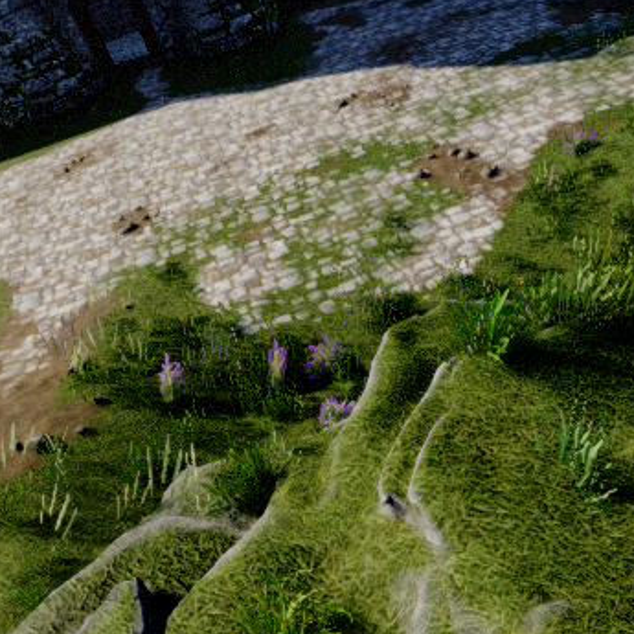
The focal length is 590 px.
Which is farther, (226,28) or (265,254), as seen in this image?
(226,28)

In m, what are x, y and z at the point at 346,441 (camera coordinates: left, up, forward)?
(-0.29, -1.24, 5.69)

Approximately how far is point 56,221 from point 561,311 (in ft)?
45.5

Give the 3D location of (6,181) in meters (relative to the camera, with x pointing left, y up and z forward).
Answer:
(9.97, 4.29, 19.14)

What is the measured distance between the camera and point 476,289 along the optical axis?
32.8 feet

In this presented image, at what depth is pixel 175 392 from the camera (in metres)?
9.24

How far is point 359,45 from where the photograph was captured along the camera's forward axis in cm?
2127

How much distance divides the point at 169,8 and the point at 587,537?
25.7m

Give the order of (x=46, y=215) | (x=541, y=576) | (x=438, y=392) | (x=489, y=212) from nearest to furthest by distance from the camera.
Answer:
(x=541, y=576) < (x=438, y=392) < (x=489, y=212) < (x=46, y=215)

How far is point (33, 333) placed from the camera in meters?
12.3

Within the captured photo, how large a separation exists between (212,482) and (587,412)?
376 centimetres

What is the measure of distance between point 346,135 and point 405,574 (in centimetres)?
1310

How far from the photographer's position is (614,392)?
5.23 m

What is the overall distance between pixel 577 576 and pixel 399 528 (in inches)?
52.8

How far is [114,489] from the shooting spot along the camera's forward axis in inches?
284

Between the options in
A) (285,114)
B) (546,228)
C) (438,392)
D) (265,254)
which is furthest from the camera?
(285,114)

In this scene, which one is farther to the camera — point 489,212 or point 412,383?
point 489,212

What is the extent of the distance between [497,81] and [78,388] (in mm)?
12794

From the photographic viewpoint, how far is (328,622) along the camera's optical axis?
13.0ft

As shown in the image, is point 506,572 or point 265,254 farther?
point 265,254

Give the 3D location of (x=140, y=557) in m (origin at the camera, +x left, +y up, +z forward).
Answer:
(1.61, -2.22, 5.27)

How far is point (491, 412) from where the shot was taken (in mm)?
5023

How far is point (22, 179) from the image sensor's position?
1889 centimetres
